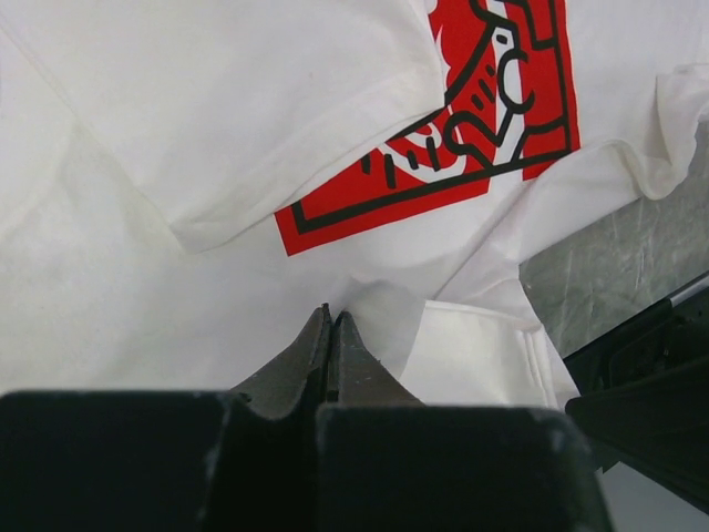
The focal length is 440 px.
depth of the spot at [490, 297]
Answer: Somewhere near 281 mm.
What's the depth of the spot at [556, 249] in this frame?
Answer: Looks like 342 mm.
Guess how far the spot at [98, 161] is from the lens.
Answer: Its depth is about 192 mm.
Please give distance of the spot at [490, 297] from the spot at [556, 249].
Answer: I'd say 100 mm.
